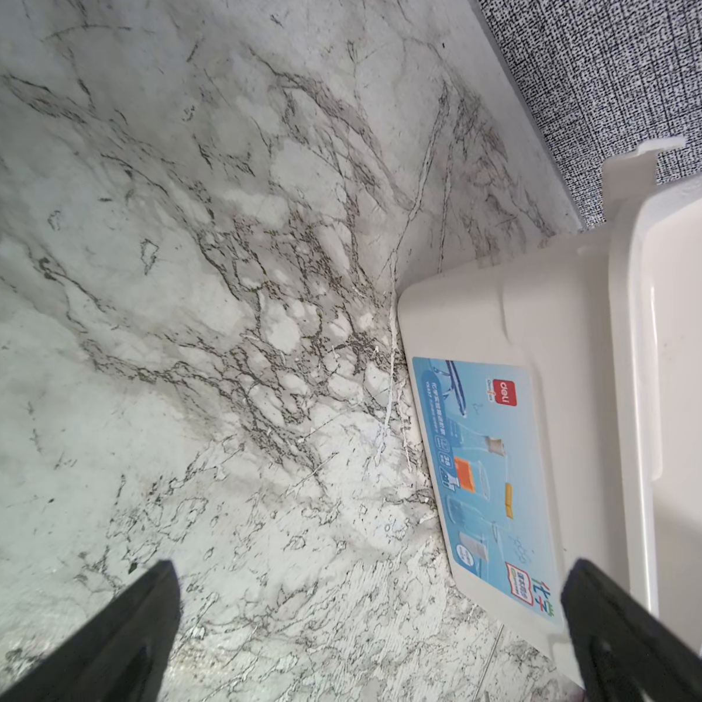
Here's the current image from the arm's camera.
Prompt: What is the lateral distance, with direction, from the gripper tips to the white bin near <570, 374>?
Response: 10.5 cm to the right

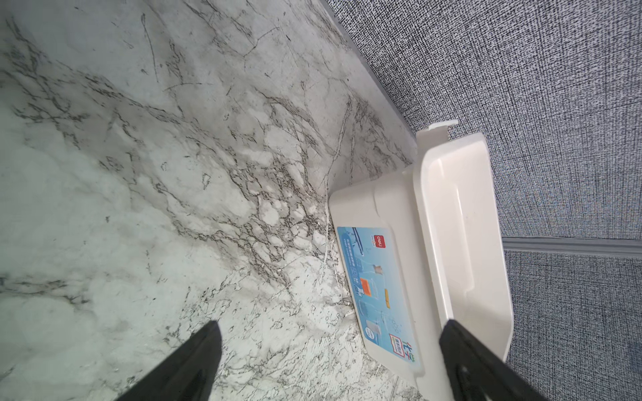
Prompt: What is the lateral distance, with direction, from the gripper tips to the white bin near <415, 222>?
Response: 9.0 cm to the right

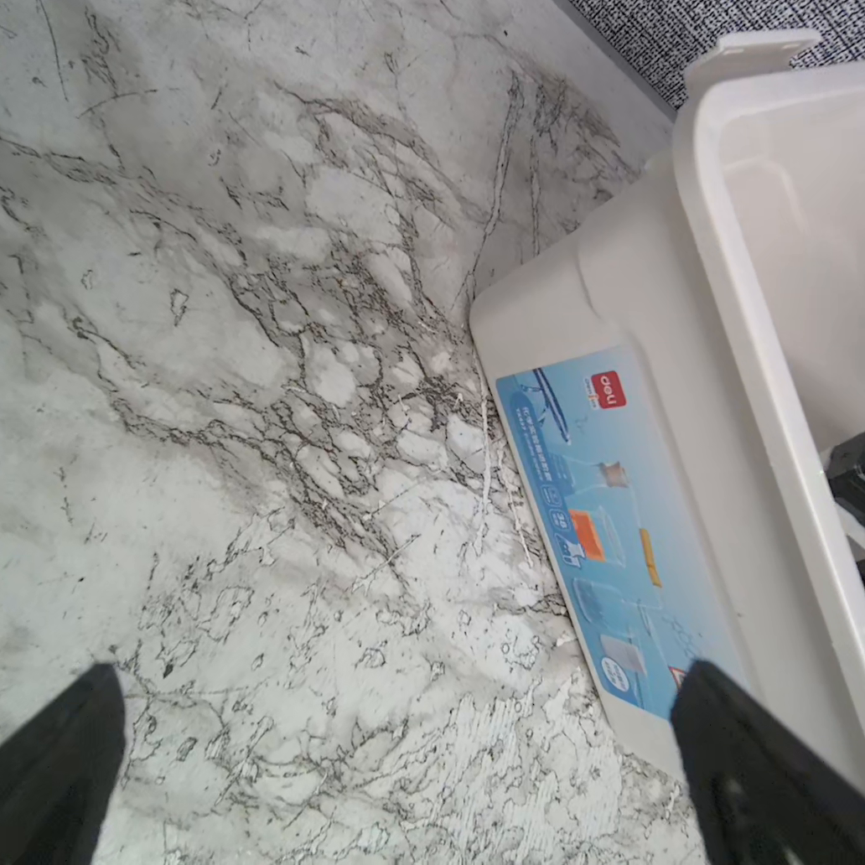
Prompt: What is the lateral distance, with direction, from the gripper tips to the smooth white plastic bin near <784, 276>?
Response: 25.6 cm to the right

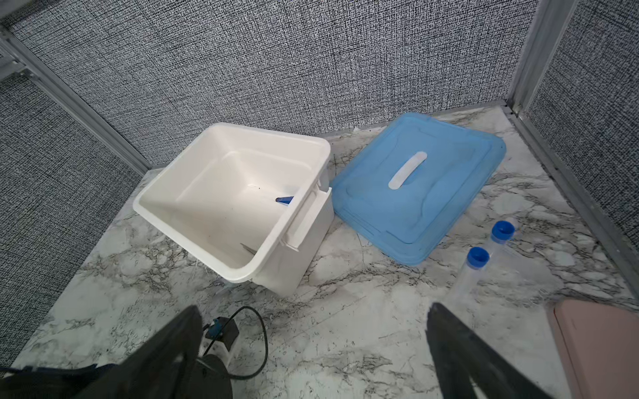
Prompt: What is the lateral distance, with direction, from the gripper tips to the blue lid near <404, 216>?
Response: 18.0 cm to the right

